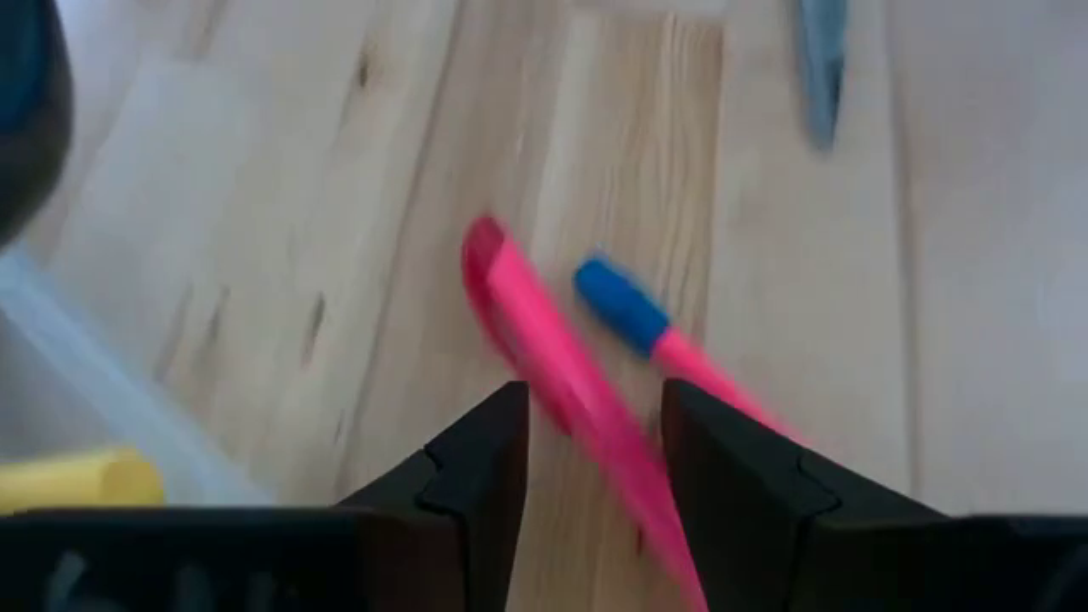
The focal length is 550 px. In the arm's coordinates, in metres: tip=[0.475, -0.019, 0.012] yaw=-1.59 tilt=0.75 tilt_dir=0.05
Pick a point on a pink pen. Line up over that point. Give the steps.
Pink pen: at (515, 308)
Where the gripper would land: (598, 415)
Offset right in the image ~ -0.017 m
Offset up in the image ~ 0.024 m
Image right, in the arm's axes = (cos(yaw), sin(yaw)) = (cos(-1.59), sin(-1.59)) = (-0.019, -1.000)
Image up, in the arm's axes = (-sin(yaw), cos(yaw)) = (1.000, -0.019)
Move = offset right * image right + offset up * image up = -0.017 * (-0.019, -1.000) + 0.024 * (1.000, -0.019) = (0.024, 0.017) m
Target = tip + move = (0.475, -0.019) + (0.024, 0.017) = (0.499, -0.002) m
Distance to move = sqrt(0.024**2 + 0.017**2) = 0.029 m
Lined up already (within 0.02 m)? 0.029 >= 0.02, so no
